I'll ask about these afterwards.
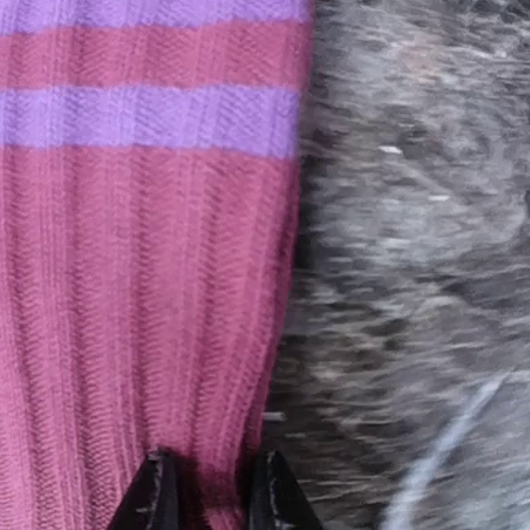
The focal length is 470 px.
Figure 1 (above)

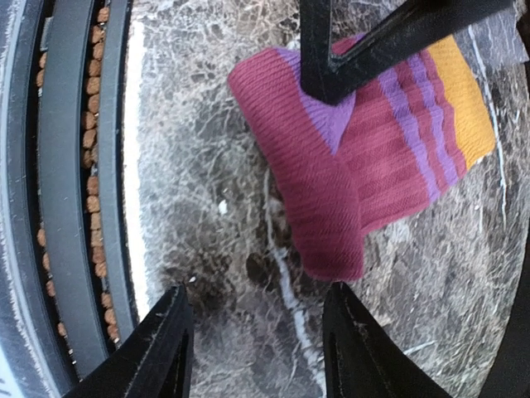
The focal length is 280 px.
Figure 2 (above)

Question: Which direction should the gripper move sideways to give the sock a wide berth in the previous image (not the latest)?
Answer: Right

